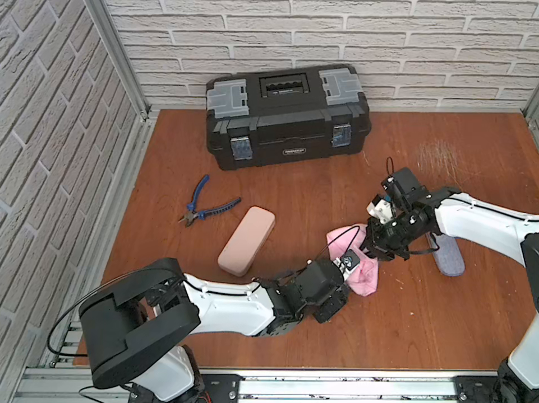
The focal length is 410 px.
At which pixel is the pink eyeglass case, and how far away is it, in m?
(242, 252), 0.918 m
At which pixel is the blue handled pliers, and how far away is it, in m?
(192, 213), 0.985 m
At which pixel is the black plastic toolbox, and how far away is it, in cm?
(259, 116), 97.2 cm
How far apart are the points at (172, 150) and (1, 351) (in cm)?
56.8
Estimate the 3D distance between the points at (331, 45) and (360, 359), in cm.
76.1
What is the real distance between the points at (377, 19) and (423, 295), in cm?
67.5
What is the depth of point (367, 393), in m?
0.773
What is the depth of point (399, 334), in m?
0.832
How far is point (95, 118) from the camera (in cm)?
100.6
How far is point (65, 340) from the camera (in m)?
0.841
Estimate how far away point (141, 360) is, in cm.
43.6
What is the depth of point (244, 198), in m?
1.038
